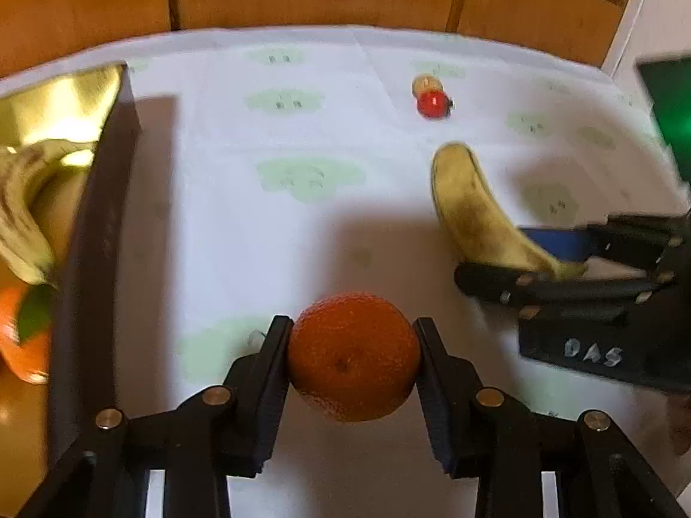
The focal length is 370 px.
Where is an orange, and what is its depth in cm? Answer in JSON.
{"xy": [352, 348], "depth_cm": 9.2}
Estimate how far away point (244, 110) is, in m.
0.28
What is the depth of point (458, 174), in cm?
21.0
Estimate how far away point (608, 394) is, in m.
0.15
